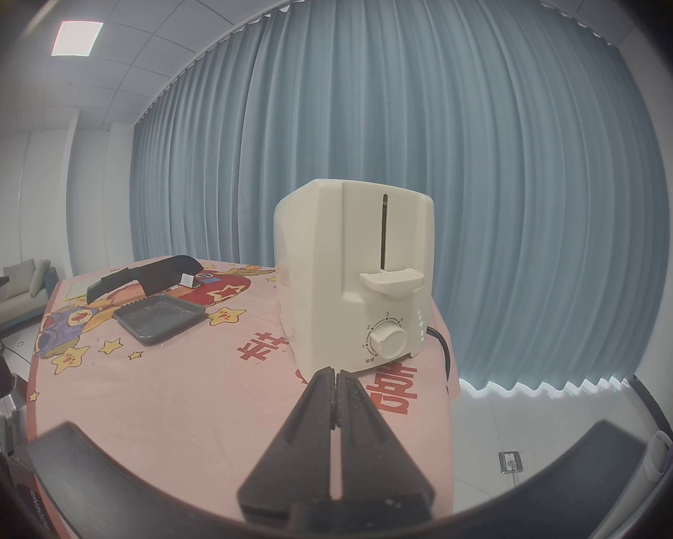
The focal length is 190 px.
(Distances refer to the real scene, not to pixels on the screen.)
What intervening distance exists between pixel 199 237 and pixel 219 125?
3.100ft

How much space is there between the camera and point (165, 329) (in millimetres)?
186

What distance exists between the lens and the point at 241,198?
1.142 metres

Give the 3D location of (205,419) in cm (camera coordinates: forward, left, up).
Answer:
(10.1, 9.5, -10.8)

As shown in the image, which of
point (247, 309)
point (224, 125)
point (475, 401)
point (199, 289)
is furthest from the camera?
point (224, 125)

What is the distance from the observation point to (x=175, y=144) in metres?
1.419

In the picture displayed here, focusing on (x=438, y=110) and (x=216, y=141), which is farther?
(x=216, y=141)

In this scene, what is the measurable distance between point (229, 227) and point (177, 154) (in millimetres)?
1194

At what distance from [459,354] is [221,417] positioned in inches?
45.98

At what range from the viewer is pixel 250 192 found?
3.763ft

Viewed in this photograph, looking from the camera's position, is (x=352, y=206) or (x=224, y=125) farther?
(x=224, y=125)

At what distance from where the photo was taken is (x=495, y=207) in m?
0.698

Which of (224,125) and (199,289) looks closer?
(199,289)

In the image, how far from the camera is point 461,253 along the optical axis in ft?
2.640

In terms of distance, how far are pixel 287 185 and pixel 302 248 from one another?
1.119 metres

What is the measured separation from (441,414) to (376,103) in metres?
1.201

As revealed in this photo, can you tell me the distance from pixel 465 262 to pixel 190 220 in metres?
2.091

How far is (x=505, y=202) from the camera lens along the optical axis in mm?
680

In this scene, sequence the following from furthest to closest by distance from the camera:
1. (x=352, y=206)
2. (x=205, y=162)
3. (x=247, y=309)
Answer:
(x=205, y=162), (x=247, y=309), (x=352, y=206)

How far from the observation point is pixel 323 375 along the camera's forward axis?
8.0cm

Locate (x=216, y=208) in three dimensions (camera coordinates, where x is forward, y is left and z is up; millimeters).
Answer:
(1282, 897, 455)

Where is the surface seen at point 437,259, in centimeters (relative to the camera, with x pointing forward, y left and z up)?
(84.4, -47.2, 4.8)

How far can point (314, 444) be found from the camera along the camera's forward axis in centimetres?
4.7
